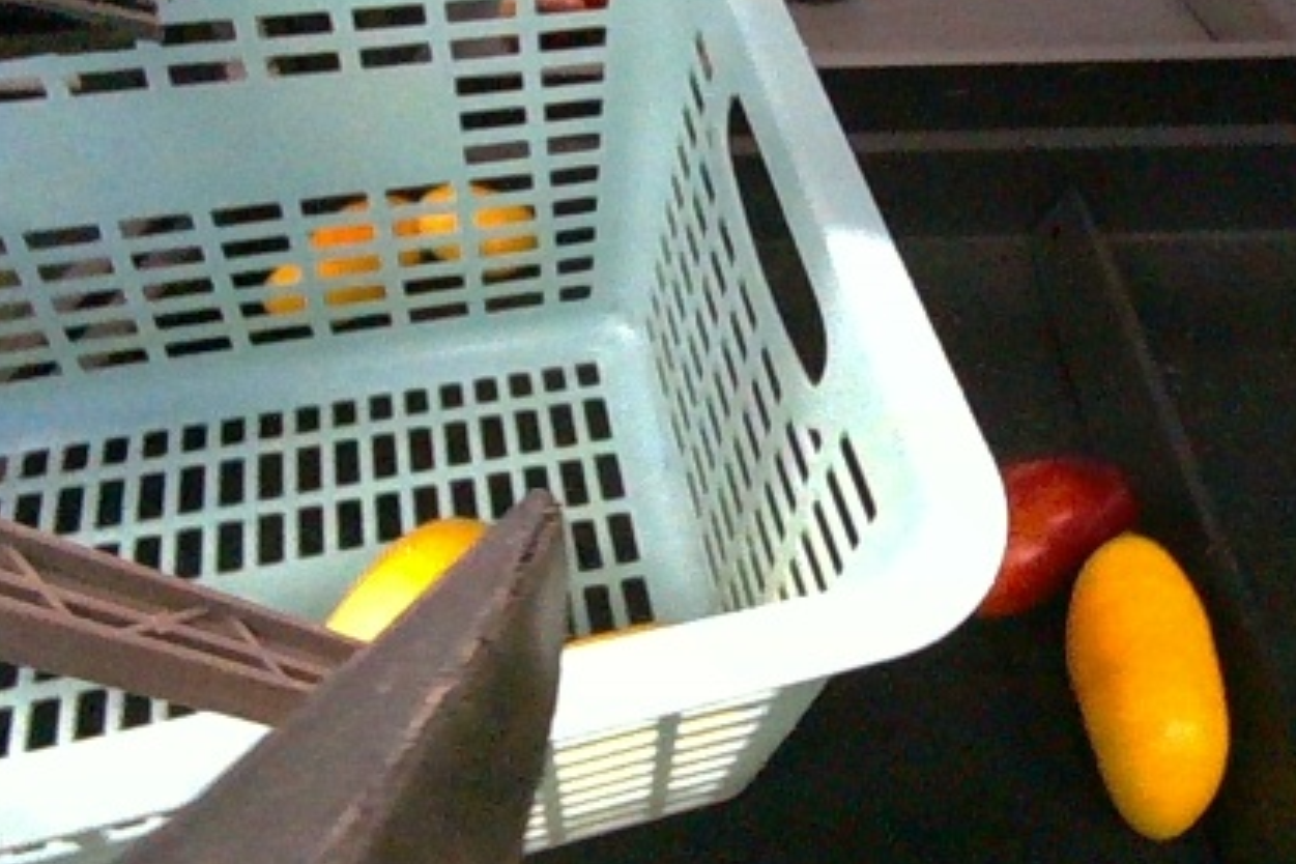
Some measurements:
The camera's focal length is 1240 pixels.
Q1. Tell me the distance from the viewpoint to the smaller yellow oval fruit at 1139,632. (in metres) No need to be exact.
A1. That's 0.50 m.

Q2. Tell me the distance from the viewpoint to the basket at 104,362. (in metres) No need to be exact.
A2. That's 0.48 m.

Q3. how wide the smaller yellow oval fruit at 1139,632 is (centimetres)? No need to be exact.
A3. 6 cm, roughly.

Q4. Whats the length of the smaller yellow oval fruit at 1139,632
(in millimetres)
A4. Looks like 120 mm.

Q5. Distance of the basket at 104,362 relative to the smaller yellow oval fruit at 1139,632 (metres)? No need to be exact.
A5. Best guess: 0.42 m.

